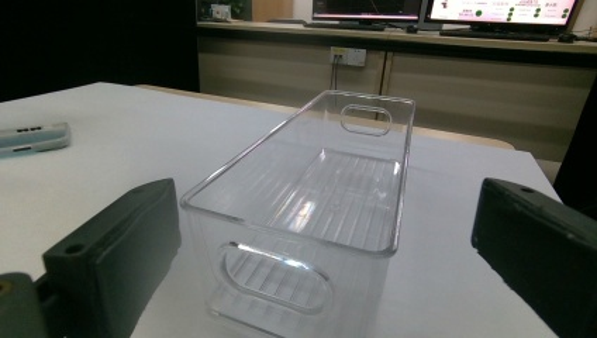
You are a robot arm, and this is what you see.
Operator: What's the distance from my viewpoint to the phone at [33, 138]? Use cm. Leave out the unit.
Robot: 36.3
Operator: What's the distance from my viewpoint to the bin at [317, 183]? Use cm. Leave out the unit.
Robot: 30.6
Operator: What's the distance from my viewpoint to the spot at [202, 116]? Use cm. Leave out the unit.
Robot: 47.9
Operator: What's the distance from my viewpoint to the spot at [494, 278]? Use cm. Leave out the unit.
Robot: 20.4
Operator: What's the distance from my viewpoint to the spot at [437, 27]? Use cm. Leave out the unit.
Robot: 157.6
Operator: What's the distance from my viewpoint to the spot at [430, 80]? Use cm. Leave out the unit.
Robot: 141.8
